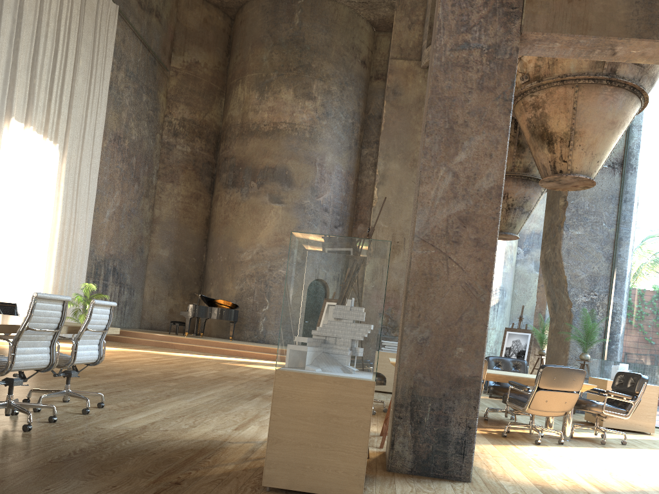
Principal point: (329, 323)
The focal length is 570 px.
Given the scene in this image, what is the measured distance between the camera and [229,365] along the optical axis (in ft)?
40.1

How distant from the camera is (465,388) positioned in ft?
13.6

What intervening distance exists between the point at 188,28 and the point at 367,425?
19.3 m

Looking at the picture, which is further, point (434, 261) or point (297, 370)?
point (297, 370)

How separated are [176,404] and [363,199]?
48.6ft

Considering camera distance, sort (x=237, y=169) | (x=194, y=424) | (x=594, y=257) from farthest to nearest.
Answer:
(x=237, y=169) → (x=594, y=257) → (x=194, y=424)

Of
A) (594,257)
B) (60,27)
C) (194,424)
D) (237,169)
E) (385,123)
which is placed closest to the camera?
(194,424)

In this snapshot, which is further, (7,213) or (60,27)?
(60,27)

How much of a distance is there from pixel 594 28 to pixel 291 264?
138ft

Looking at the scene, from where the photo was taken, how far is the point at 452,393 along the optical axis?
163 inches

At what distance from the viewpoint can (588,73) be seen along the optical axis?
7834 mm

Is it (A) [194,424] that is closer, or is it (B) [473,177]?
(B) [473,177]

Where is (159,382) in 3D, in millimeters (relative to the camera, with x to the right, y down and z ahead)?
(-2362, 822, 7879)

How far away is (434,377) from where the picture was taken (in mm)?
4156

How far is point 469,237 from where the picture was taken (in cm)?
416

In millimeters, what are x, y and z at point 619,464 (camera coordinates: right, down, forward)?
(2859, 1387, 5576)

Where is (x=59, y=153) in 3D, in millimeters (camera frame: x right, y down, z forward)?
(-6139, -3868, 12860)

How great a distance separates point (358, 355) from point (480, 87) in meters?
28.4

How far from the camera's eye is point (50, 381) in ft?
22.2

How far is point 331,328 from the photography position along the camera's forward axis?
32.4 metres

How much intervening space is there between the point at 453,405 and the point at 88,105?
1310 centimetres

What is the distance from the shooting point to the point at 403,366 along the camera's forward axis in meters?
4.18

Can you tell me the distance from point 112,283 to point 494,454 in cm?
1372
